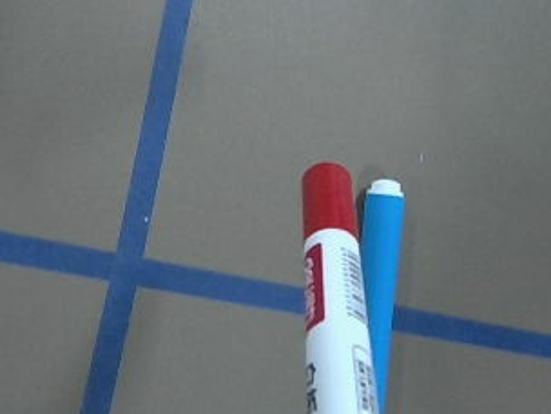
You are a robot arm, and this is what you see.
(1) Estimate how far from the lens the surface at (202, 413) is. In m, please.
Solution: It's about 0.301 meters away.
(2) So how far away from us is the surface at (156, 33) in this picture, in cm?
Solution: I'd say 30.2 centimeters.
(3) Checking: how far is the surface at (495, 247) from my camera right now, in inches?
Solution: Roughly 13.7 inches from the viewpoint.
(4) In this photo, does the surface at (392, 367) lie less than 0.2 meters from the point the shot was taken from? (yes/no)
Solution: no
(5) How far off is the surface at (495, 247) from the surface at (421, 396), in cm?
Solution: That's roughly 6.8 centimeters.
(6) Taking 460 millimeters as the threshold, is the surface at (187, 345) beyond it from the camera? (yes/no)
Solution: no
